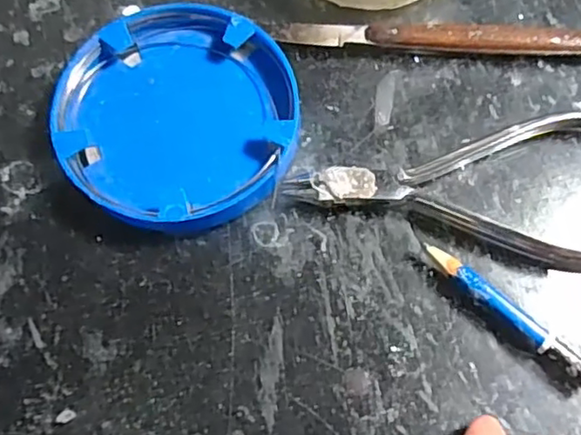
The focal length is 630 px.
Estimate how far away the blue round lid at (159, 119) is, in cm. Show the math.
Edges: (49, 117), (301, 117)
Real size ~ 8.7 cm
Apparent size = 301 - 49 = 252 px
Depth = focal length * real size / apparent size = 630 * 8.7 / 252 = 21.8 cm
